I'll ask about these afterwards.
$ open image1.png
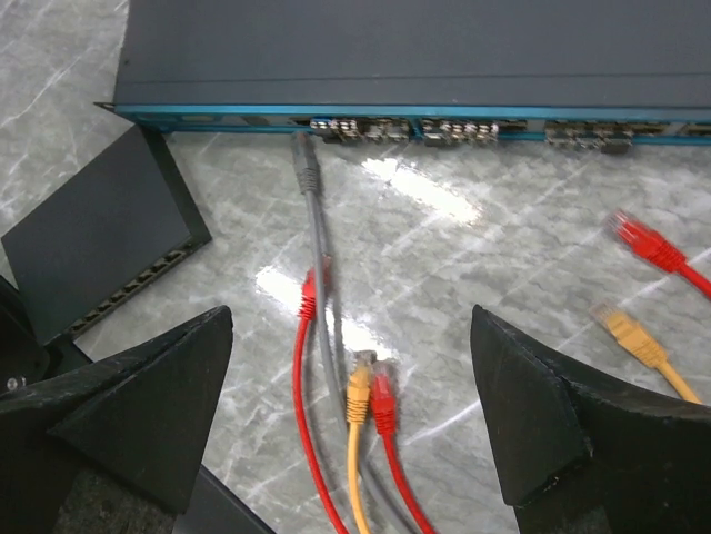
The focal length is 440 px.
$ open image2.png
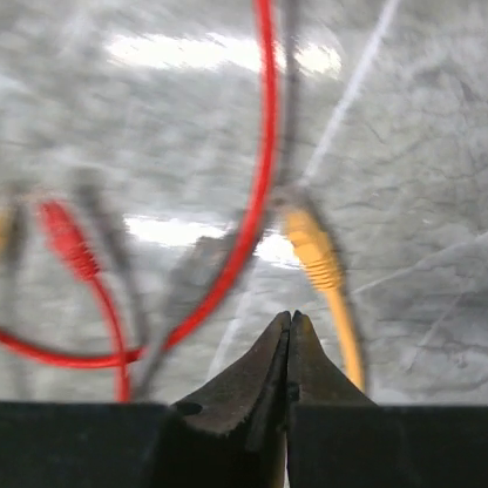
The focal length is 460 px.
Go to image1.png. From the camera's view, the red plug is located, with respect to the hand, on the right.
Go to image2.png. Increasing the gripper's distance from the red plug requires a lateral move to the right.
